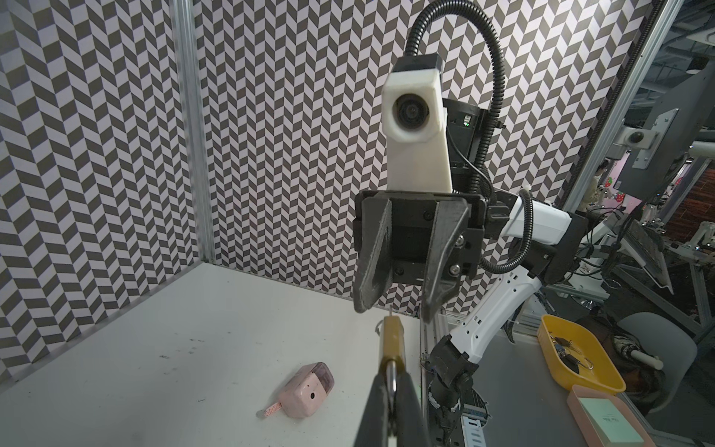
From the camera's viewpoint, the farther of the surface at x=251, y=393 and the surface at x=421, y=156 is the surface at x=251, y=393.
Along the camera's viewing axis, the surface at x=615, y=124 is 567mm out.
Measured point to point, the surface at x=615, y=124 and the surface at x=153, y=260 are 1165mm apart.
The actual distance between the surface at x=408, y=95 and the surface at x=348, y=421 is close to 528mm.
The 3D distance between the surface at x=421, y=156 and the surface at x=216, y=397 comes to 550mm.
